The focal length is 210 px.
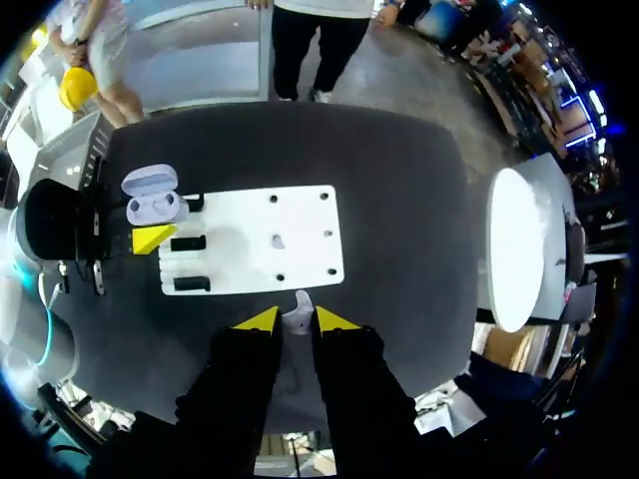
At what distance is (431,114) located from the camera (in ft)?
4.05

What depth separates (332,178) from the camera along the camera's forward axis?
347 mm

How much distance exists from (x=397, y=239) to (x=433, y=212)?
11.1 centimetres

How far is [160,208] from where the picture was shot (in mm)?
129

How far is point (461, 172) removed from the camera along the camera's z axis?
0.40m

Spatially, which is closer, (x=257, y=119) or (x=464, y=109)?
(x=257, y=119)

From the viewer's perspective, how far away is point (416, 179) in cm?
37.7

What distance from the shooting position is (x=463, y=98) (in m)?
1.34

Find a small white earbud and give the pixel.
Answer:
(301, 308)

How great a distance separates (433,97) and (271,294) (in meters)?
1.92

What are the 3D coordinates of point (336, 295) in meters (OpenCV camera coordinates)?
(0.048, 0.099, 0.328)

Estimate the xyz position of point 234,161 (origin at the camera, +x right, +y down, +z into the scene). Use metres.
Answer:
(-0.121, -0.121, 0.322)

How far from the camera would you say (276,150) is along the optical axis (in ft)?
1.10

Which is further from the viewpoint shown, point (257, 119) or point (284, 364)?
point (257, 119)

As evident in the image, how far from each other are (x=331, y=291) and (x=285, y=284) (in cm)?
7.6

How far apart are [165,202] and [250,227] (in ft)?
0.60

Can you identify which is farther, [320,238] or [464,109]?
[464,109]

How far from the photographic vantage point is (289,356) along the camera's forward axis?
30.7 centimetres
